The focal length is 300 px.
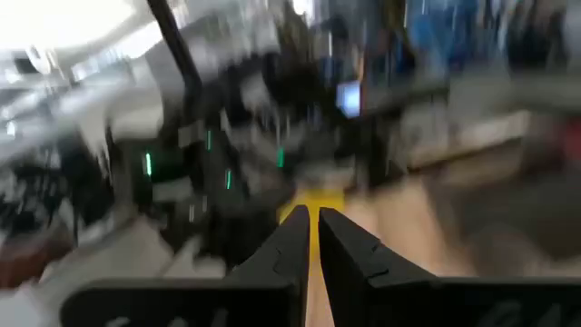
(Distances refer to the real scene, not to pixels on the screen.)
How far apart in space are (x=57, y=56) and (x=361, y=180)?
3224 millimetres

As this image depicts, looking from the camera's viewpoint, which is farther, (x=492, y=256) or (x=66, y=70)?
(x=66, y=70)

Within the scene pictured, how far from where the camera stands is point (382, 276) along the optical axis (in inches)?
2.35

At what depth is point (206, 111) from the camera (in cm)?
36.5

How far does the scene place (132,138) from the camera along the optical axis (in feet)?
1.067

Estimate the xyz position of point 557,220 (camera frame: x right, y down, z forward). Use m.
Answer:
(0.320, 0.066, 0.347)

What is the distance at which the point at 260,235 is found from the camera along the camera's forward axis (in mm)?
333

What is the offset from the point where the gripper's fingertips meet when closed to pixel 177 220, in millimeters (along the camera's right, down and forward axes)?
(-128, 40, 200)

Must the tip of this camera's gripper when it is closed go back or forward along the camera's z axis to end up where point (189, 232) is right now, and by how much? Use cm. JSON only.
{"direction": "forward", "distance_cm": 20.6}

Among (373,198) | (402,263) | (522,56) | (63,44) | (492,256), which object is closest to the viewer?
(402,263)

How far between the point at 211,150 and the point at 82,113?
294.4 cm

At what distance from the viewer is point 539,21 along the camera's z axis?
3.313m

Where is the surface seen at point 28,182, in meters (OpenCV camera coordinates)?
(-1.848, 0.121, 2.063)

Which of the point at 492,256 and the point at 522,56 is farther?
the point at 522,56

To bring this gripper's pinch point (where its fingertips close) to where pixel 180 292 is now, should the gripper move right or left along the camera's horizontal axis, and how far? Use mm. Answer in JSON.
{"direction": "left", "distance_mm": 24}

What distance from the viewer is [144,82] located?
9.140ft

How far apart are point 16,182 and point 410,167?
259.4 centimetres

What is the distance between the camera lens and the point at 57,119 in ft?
8.551

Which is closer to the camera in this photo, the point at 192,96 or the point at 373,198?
the point at 192,96

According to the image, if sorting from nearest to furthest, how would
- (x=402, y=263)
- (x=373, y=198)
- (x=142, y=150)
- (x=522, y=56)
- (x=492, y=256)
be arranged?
(x=402, y=263) → (x=142, y=150) → (x=492, y=256) → (x=373, y=198) → (x=522, y=56)

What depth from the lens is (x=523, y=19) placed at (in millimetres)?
3404

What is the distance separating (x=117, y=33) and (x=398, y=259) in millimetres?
3473

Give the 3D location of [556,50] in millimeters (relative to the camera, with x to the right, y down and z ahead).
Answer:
(2881, -1237, 3146)

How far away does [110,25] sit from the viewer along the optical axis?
280.5cm

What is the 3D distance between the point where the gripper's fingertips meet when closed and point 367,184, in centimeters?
69.7

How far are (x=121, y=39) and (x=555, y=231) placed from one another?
11.192 ft

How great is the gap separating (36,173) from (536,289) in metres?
2.738
